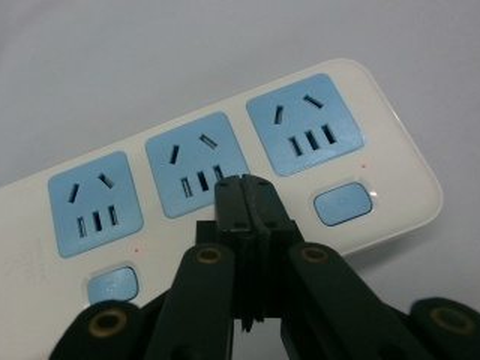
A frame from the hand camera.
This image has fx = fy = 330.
<question>how wide would u say the blue switch at pixel (341, 204) is
I need it in inches.</question>
<answer>0.4 in</answer>
